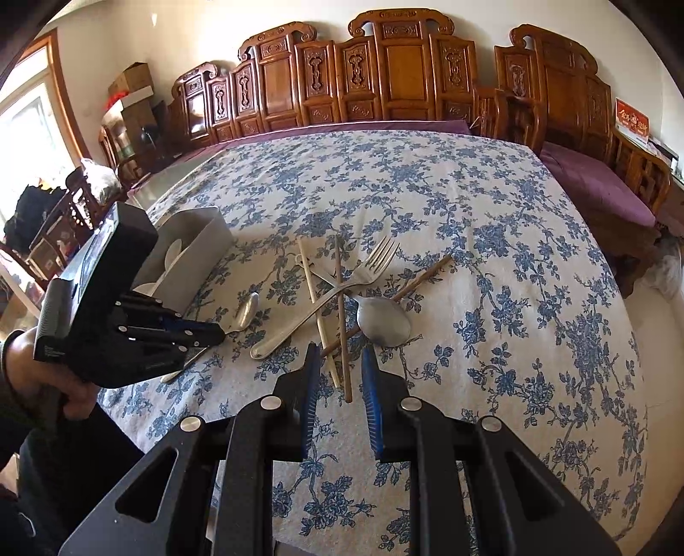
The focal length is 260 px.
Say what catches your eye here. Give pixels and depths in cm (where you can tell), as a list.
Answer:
- window (30,128)
- large table (534,273): 23.7 cm

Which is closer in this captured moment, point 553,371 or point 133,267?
point 133,267

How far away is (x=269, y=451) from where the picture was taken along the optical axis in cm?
6.2

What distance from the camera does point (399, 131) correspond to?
1.951ft

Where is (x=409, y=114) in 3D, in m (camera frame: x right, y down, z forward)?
(0.335, -0.848, 1.049)

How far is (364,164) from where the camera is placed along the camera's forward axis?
18.51 inches

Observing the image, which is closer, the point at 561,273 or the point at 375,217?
the point at 561,273

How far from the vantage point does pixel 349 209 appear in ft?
1.194

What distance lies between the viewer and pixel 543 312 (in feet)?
0.667

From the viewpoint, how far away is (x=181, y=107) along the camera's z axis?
135.2cm

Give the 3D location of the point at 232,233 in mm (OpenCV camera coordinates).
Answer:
(-168, -86, 379)

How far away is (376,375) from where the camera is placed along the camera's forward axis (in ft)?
0.321

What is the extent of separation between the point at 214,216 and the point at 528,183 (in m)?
0.538

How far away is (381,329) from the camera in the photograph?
0.220 metres

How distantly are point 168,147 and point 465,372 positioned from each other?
227.6cm

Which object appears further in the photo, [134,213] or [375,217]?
[375,217]

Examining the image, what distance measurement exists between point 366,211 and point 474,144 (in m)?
0.397

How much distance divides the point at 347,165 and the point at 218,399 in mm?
452
